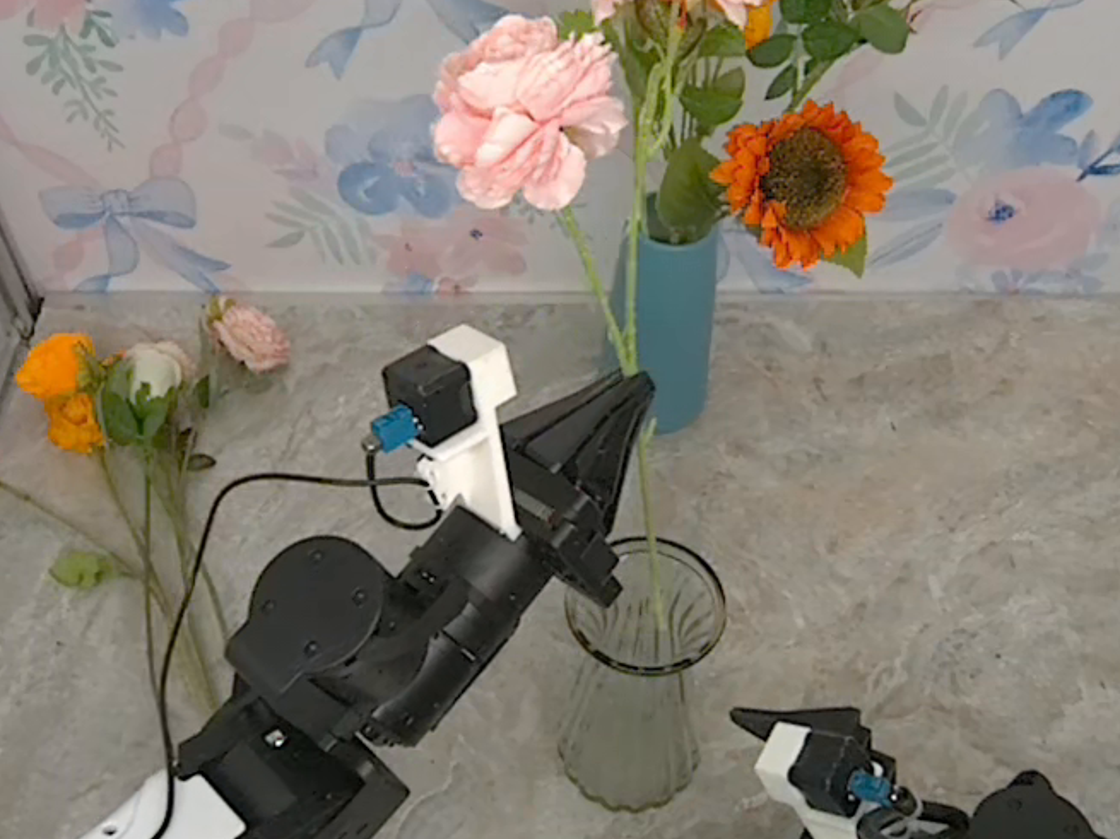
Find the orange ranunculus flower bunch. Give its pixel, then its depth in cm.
(55, 369), 111.6 cm
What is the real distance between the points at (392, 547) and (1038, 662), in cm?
52.2
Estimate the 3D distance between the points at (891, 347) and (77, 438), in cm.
73.6
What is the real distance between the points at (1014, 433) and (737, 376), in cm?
25.0
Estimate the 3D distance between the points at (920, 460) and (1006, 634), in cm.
18.0
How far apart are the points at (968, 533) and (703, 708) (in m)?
0.286
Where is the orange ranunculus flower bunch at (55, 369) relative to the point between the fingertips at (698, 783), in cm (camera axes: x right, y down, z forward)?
-52.1, -26.0, 37.2
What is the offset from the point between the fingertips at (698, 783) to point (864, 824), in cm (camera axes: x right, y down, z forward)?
8.1, 0.4, -6.4
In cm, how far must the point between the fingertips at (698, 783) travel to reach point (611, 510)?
21.8
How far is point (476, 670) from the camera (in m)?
0.577
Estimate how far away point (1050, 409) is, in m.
1.157
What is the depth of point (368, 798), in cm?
55.1
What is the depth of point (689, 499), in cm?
109.0
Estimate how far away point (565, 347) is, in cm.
120.3
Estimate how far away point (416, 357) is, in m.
0.535
